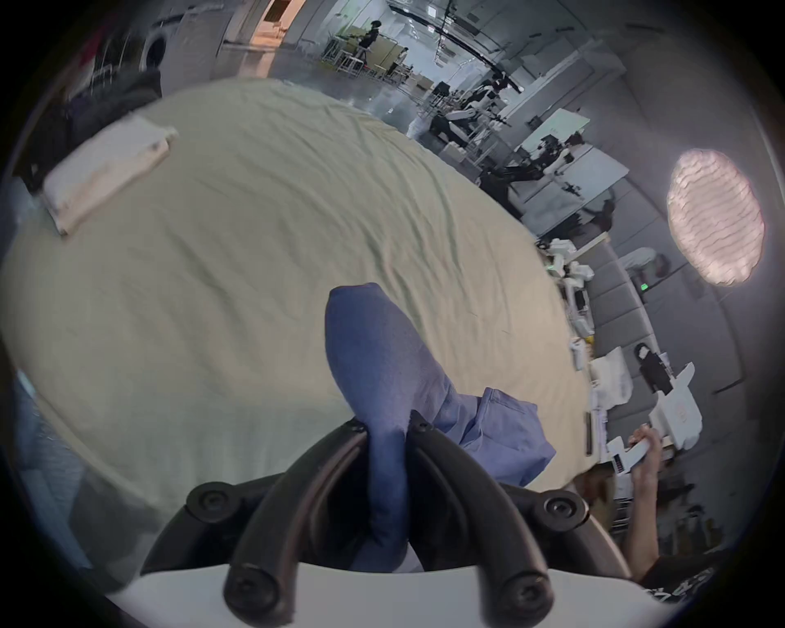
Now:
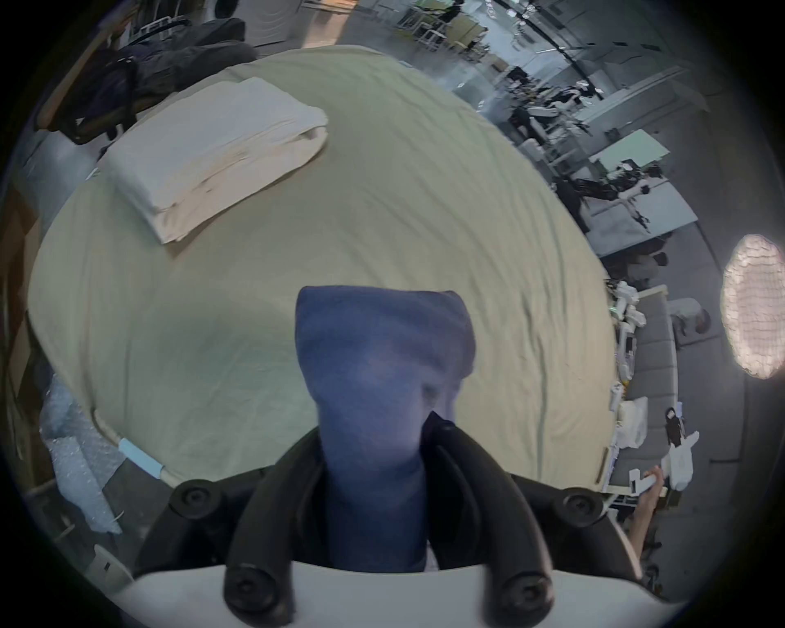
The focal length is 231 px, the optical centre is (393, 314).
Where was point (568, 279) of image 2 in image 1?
[480, 237]
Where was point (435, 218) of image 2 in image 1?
[277, 188]
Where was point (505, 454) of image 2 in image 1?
hidden
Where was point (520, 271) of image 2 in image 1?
[396, 225]
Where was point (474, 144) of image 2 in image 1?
[348, 133]
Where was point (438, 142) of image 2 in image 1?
[302, 135]
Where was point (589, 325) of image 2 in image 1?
[524, 282]
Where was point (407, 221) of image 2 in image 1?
[244, 194]
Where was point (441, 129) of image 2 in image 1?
[309, 126]
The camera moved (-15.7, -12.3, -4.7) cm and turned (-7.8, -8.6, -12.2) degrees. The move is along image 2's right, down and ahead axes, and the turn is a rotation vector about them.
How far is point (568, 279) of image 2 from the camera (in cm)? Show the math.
Same point in image 1: (480, 237)
Lens distortion: too large to triangulate
Depth ≈ 58.4 cm
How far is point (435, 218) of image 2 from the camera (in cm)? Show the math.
Same point in image 1: (277, 188)
Lens distortion: too large to triangulate
Depth ≈ 34.5 cm
